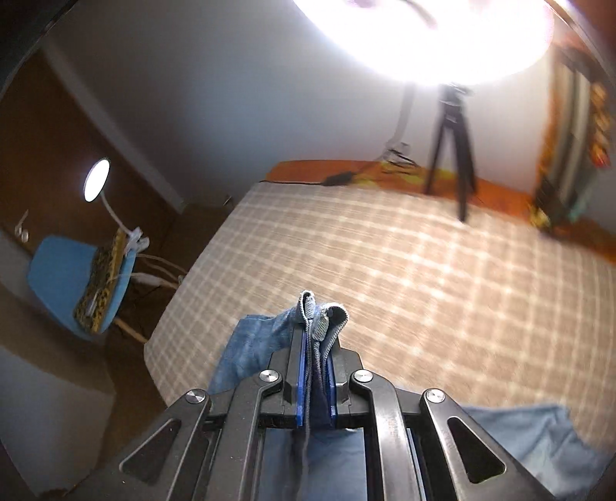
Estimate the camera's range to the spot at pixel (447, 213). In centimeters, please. Around 31.1 cm
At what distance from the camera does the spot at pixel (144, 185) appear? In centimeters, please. Around 129.0 cm
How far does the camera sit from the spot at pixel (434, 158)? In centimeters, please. Around 29.7 cm
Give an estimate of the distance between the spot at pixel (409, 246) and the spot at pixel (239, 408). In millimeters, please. Around 313 mm
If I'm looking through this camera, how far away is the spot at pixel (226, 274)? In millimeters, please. Around 459 mm
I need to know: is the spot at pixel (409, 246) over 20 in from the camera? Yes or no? No
